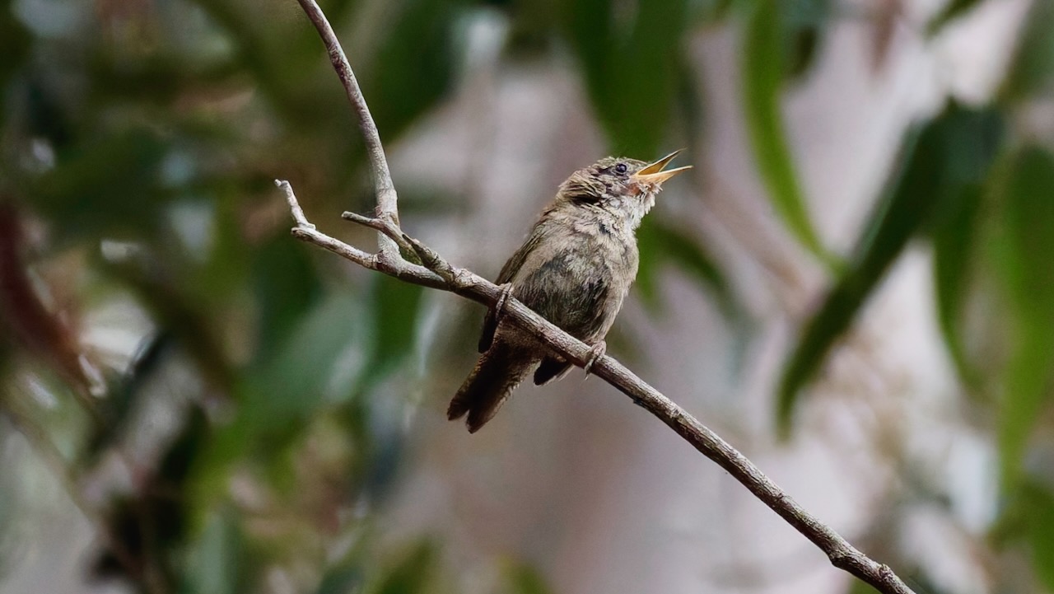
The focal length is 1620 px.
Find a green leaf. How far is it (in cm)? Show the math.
Pixel: (891, 231)
Edges: (777, 421), (979, 111)
Size in pixels = sqrt((979 - 777)^2 + (421 - 111)^2) = 370 px
True size: about 17.3 cm
Distance = focal length * true size / size in pixels = 1620 * 17.3 / 370 = 75.7 cm
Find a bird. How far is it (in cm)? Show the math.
Pixel: (565, 280)
Edges: (468, 429), (674, 151)
Size in pixels = sqrt((674 - 468)^2 + (429 - 151)^2) = 346 px
True size: about 10.2 cm
Distance = focal length * true size / size in pixels = 1620 * 10.2 / 346 = 47.8 cm
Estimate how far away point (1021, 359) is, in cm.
73.4
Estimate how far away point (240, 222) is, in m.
0.89
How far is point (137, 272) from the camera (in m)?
0.89
